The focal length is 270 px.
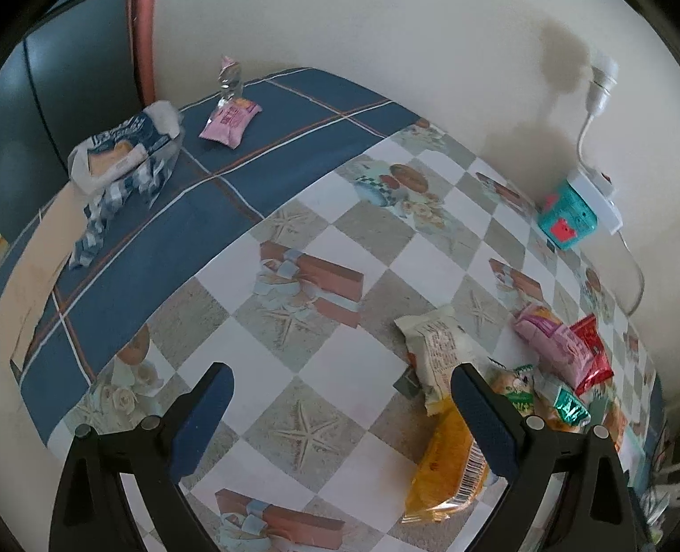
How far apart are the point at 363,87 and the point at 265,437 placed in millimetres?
569

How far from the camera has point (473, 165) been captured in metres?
0.380

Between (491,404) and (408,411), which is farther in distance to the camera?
(408,411)

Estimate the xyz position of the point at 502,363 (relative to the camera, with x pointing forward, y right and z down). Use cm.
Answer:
(22.3, 16.0, 8.4)

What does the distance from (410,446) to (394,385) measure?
5.2 cm

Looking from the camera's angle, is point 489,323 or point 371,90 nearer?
point 489,323

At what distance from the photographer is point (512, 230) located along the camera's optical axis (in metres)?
0.324

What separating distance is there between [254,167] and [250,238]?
0.323 feet

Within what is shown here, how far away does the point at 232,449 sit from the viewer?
0.149 metres

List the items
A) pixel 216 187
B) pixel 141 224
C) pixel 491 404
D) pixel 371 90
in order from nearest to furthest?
pixel 491 404 → pixel 141 224 → pixel 216 187 → pixel 371 90

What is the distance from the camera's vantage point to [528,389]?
0.193m

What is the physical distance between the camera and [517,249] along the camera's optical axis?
307 mm

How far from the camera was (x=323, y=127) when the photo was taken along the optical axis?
1.113 ft

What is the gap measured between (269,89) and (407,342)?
0.450 metres

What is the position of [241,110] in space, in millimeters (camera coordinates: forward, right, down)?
(282, -122, -210)

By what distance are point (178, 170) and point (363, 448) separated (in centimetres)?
32.8

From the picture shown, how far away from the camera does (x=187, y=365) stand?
0.555 feet

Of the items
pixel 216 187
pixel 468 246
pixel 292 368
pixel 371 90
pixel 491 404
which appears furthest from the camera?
pixel 371 90

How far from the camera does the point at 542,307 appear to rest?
0.243 metres

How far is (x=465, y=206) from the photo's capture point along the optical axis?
0.318 meters

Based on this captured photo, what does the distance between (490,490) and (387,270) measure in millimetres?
233

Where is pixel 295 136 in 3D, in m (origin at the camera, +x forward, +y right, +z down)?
(0.317, -0.058, -0.181)

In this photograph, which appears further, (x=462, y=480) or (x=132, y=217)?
(x=132, y=217)
